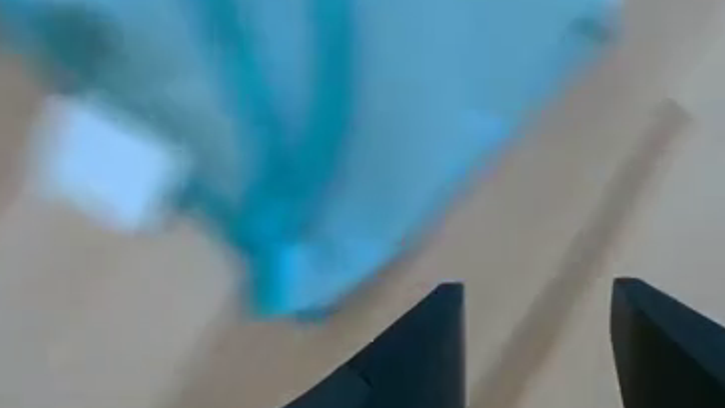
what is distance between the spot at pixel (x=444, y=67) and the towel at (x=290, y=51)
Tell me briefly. Somewhere around 59 millimetres.
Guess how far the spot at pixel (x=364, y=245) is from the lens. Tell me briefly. It's 242 millimetres away.
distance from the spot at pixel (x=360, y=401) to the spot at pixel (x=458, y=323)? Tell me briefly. Somewhere around 27 millimetres.
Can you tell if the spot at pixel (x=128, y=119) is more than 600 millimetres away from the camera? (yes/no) no
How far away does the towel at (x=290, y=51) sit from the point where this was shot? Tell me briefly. Around 256 millimetres.
